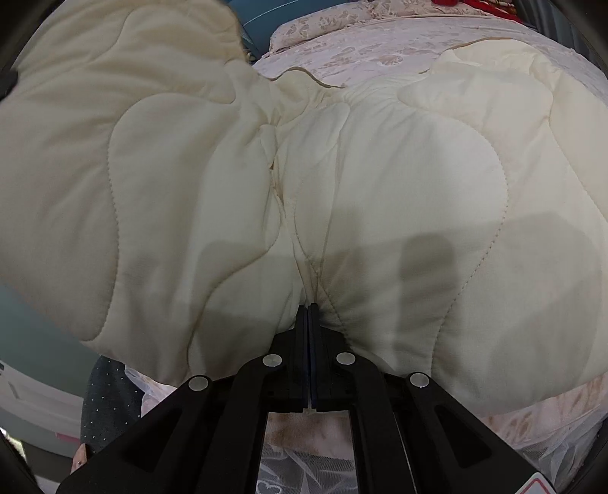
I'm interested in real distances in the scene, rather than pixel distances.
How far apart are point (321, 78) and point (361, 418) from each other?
1.639 ft

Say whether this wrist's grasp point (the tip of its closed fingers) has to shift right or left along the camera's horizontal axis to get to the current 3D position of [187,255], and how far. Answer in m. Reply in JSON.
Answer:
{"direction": "left", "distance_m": 0.051}

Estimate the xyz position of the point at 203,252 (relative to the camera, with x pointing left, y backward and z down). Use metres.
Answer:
(0.044, -0.096, -0.001)

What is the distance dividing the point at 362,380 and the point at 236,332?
0.193ft

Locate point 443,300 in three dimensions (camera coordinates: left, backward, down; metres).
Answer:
(-0.056, -0.083, 0.018)

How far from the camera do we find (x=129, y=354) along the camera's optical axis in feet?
0.23

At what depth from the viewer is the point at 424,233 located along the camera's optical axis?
0.09 metres

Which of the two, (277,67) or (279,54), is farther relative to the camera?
(279,54)

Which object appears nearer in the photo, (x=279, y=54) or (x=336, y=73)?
(x=336, y=73)

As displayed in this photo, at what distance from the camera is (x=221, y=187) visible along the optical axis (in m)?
0.11

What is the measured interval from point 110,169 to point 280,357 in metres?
0.10

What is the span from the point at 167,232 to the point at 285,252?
0.201 feet

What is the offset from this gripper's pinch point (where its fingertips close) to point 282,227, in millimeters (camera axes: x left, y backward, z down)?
(14, -2, -52)

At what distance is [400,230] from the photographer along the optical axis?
0.09 metres

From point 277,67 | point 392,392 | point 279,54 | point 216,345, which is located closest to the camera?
point 392,392

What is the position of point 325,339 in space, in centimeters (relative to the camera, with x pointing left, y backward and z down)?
(-0.8, -9.6, 3.5)

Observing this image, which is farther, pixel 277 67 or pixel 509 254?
pixel 277 67

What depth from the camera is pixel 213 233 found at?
0.10 meters

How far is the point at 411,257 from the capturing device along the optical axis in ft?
0.30

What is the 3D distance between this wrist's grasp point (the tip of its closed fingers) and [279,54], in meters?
1.34

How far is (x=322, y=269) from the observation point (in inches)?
4.67

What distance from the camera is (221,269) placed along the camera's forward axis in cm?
10.0

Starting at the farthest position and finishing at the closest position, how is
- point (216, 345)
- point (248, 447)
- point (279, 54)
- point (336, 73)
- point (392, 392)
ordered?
point (279, 54)
point (336, 73)
point (216, 345)
point (392, 392)
point (248, 447)

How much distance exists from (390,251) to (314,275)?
0.04m

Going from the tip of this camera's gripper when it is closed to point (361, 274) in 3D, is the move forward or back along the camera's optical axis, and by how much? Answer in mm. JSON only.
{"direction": "back", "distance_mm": 26}

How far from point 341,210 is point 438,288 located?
0.192 feet

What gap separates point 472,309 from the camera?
0.250ft
